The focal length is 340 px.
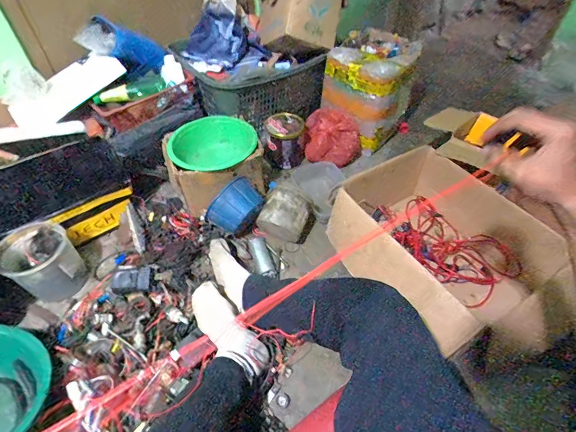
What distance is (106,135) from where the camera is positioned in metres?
1.103

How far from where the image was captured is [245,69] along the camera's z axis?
1.192 meters

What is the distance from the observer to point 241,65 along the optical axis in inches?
46.85

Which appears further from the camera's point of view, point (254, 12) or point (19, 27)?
point (254, 12)

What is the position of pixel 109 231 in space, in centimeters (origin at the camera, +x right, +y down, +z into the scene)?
(-57.0, 4.8, 110.0)

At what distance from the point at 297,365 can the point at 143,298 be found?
1.434 ft

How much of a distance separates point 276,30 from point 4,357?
50.80 inches

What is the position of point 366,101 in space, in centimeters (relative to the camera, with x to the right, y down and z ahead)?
(28.4, -41.5, 124.5)

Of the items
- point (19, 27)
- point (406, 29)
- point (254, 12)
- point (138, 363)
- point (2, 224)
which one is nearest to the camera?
point (138, 363)

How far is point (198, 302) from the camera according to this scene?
0.835m

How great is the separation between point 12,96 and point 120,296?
2.238 feet

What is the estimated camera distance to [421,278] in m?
0.765

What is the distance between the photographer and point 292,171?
1341 millimetres

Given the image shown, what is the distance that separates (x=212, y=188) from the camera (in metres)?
1.106

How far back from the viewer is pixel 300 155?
51.15 inches

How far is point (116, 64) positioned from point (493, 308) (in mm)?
1293

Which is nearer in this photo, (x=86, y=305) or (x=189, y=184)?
(x=86, y=305)

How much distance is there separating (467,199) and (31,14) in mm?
1438

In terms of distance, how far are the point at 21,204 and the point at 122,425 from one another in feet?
2.106

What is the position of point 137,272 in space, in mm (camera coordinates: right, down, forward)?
(-410, 153, 941)

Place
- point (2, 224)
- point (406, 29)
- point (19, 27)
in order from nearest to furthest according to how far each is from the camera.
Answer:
1. point (2, 224)
2. point (19, 27)
3. point (406, 29)

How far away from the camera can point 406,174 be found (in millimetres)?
1138
